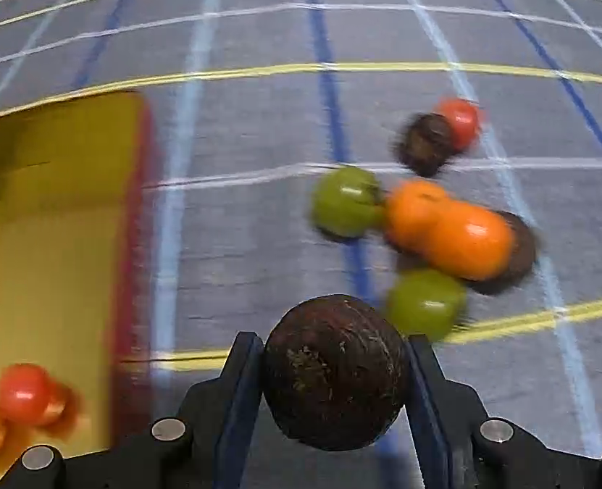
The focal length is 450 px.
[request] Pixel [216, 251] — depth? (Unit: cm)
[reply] 23.3 centimetres.
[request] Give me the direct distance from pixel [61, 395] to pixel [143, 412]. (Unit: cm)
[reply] 4.2 centimetres.
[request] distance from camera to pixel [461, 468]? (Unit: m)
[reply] 0.067 metres.
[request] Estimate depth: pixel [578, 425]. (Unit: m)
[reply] 0.171 metres.
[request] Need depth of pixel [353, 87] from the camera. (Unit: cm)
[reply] 30.7 centimetres.
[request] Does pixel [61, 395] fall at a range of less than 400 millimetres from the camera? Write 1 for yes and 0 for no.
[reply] 1
